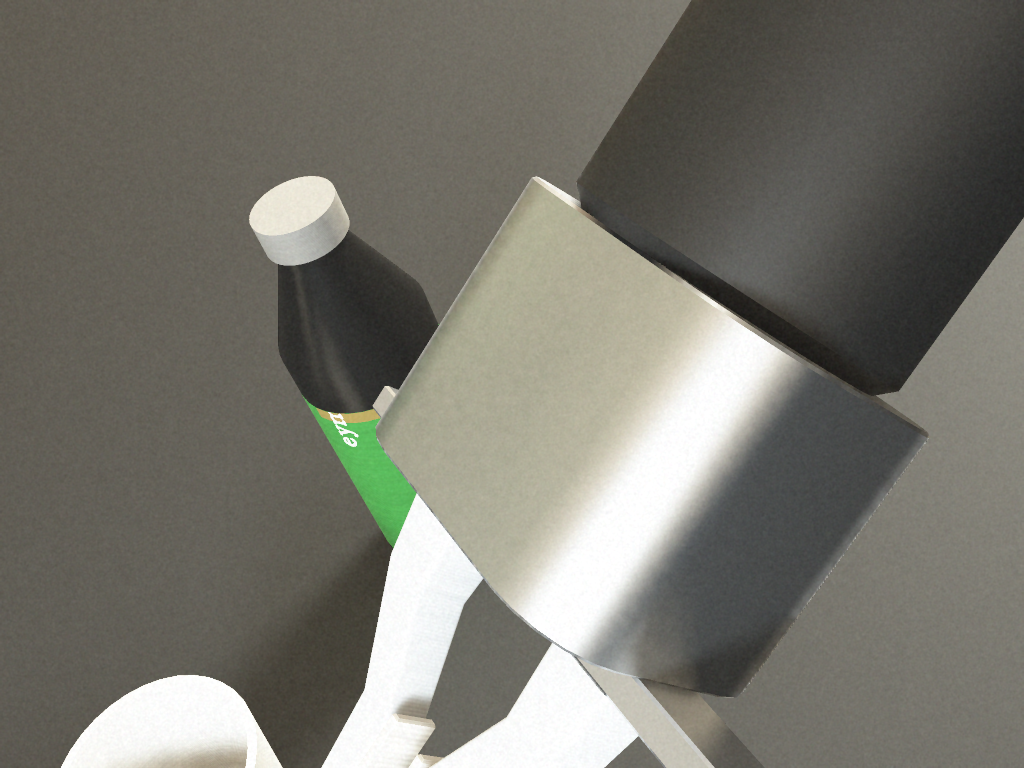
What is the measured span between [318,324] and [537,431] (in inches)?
9.14

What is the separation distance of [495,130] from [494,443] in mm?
551

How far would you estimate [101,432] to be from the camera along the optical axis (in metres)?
0.622

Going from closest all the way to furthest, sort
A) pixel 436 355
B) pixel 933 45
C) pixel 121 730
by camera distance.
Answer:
pixel 933 45, pixel 436 355, pixel 121 730

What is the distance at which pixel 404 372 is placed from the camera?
16.39 inches

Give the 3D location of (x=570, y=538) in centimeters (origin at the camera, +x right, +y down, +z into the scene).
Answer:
(0.8, 2.2, 17.3)

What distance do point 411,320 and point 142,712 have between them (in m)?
0.157

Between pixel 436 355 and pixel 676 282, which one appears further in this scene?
pixel 436 355

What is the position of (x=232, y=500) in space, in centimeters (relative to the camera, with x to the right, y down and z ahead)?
(-13.1, 5.5, 56.1)

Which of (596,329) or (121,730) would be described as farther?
(121,730)

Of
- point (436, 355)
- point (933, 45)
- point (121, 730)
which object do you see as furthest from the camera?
point (121, 730)

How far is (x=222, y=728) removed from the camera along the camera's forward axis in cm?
39.9

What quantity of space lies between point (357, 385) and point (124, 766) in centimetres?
14.7

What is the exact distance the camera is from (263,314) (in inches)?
25.74

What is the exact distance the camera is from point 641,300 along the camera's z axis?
0.175 meters

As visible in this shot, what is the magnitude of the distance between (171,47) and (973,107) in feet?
2.783

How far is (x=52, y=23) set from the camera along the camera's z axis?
1.015 metres

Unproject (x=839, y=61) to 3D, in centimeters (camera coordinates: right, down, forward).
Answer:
(4.5, -4.5, 16.6)

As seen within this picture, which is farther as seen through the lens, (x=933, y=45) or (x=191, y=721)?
(x=191, y=721)

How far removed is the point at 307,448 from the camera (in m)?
0.572

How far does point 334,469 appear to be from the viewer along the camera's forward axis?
0.557 meters

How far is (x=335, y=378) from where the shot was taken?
409mm
